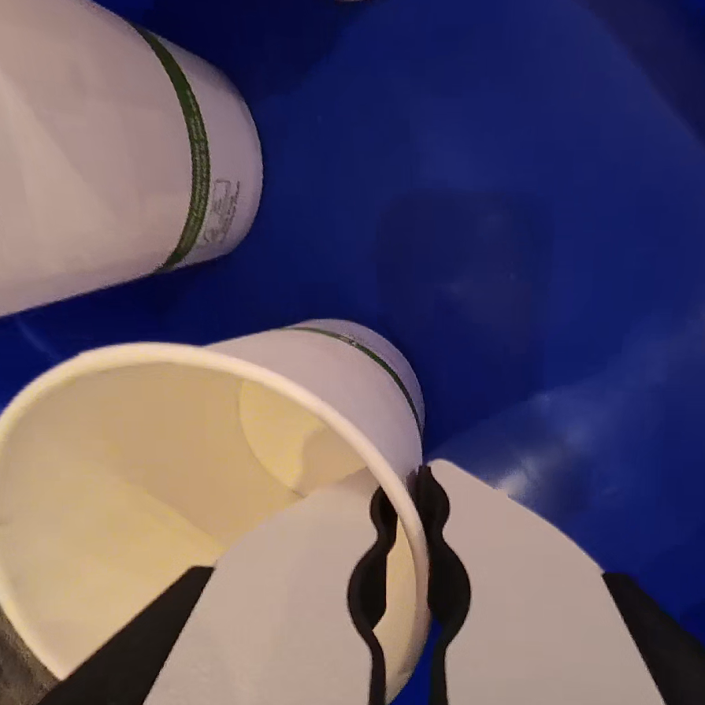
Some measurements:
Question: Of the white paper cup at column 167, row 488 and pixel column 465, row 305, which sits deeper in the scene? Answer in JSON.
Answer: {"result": "pixel column 465, row 305"}

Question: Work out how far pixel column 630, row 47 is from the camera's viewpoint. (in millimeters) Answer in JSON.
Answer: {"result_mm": 176}

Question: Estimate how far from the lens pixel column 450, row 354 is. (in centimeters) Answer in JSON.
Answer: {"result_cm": 21.1}

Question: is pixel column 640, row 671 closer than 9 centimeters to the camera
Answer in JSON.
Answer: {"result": true}

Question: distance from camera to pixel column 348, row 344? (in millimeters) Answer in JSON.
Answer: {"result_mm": 163}

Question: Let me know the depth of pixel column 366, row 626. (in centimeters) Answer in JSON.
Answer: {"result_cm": 8.8}

